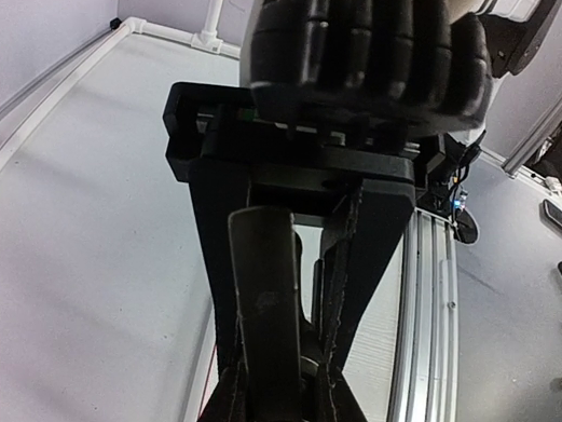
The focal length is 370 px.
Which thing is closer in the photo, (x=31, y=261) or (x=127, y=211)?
(x=31, y=261)

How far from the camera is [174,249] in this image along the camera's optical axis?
45.4 cm

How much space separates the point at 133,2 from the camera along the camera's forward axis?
75.5 centimetres

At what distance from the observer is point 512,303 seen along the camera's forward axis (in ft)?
1.794

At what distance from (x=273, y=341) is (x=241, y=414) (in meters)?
0.020

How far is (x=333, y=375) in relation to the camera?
3.38 inches

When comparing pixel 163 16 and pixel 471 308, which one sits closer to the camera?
pixel 471 308

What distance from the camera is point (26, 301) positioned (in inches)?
13.80

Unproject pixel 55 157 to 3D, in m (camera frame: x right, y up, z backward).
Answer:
(-0.339, 0.077, -0.478)

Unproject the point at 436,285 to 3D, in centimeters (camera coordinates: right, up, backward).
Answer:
(23.8, -11.6, -52.3)

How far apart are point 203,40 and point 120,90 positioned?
0.785ft

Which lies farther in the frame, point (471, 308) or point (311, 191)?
point (471, 308)

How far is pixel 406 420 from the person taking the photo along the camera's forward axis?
1.268ft

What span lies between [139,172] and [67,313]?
232 mm

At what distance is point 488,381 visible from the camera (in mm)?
444

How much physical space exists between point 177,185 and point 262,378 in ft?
1.529

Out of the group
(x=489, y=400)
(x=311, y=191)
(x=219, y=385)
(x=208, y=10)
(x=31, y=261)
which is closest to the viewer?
(x=219, y=385)

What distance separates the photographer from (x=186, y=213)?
0.491m

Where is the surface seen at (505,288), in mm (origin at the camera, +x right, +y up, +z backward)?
(398, -143, -563)

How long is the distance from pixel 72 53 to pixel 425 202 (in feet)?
2.589

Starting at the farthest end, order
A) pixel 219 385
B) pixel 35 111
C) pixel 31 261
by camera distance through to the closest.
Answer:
pixel 35 111 > pixel 31 261 > pixel 219 385

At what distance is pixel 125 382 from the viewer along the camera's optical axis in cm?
33.9

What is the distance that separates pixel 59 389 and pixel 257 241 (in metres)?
0.372
